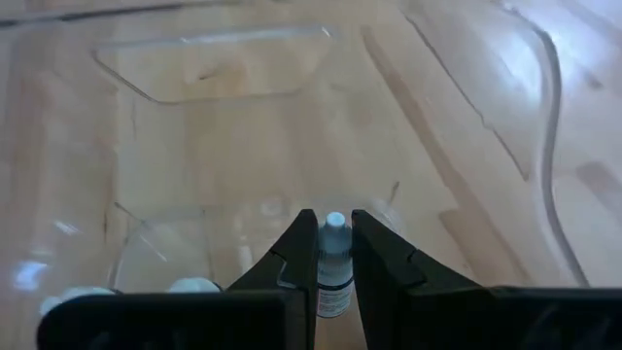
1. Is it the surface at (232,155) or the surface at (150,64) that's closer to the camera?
the surface at (232,155)
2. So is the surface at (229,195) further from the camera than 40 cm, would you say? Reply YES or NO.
NO
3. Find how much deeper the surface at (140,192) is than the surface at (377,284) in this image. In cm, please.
approx. 9.8 cm
